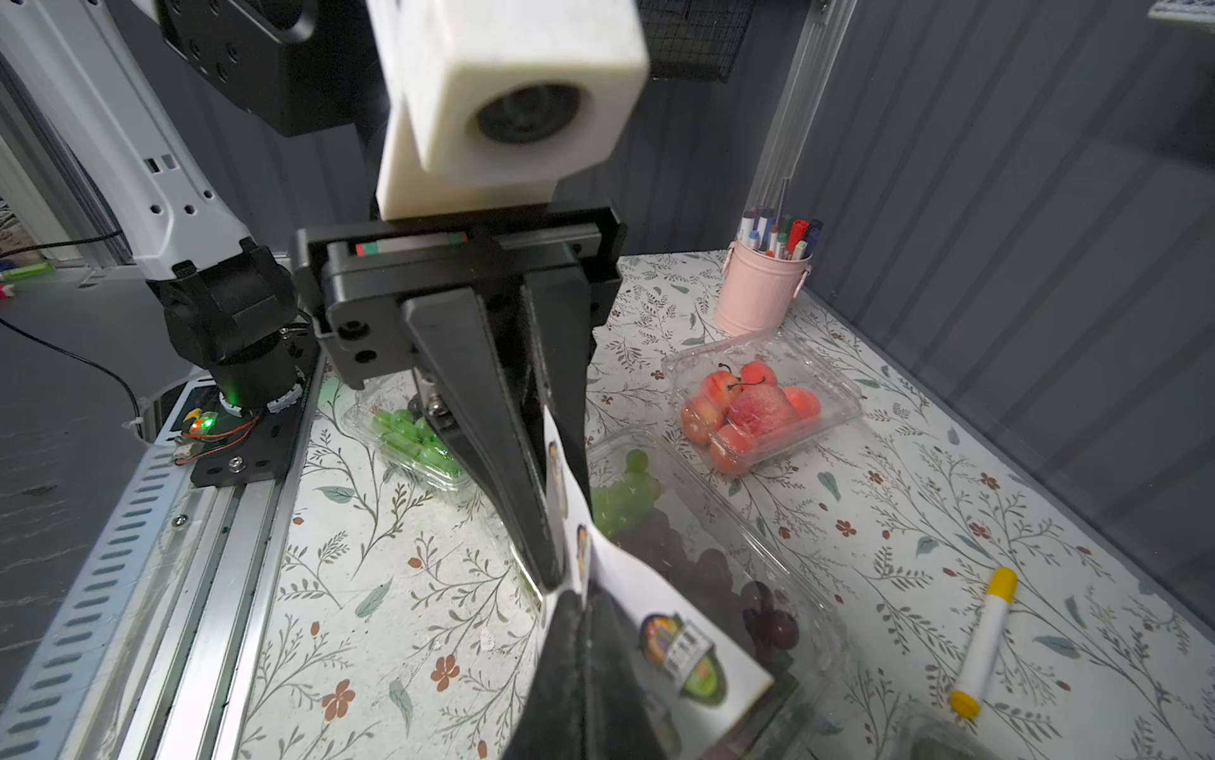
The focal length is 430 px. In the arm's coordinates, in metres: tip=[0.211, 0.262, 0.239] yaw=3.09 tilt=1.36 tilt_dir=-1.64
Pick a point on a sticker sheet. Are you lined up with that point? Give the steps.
Sticker sheet: pixel (624, 572)
Going straight down, the gripper lands: below the picture
Error right in the picture ≈ 0.006 m
Error up in the picture ≈ 0.004 m
Picture right, in the arm's axes = (cos(yaw), sin(yaw)) = (cos(3.09), sin(3.09)) = (-0.999, 0.052)
Picture up, in the arm's axes = (-sin(yaw), cos(yaw)) = (-0.052, -0.999)
Move = error right · picture right + error up · picture up = 0.006 · (-0.999, 0.052) + 0.004 · (-0.052, -0.999) = (-0.006, -0.004) m
Goal = tip + move = (0.211, 0.262) + (-0.006, -0.004) = (0.205, 0.258) m
Distance to move = √((-0.006)² + (-0.004)²) = 0.007 m
Lined up (within 0.02 m)? 0.007 < 0.02, so yes
